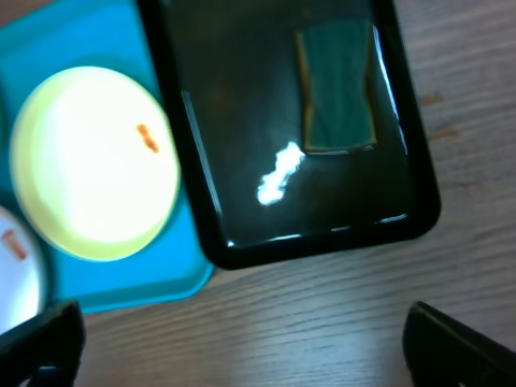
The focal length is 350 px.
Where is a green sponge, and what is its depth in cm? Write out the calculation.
Location: (337, 86)
Opposite edges: (332, 20), (339, 151)
Size in pixels = √((339 - 332)² + (151 - 20)²) = 131 px
True size ≈ 9.9 cm
Depth = focal length · true size / size in pixels = 350 · 9.9 / 131 = 26.5 cm
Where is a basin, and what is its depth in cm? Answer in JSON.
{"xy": [406, 210], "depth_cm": 28.1}
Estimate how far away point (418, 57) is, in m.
0.267
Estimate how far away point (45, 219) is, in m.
0.362
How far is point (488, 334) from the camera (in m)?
0.279
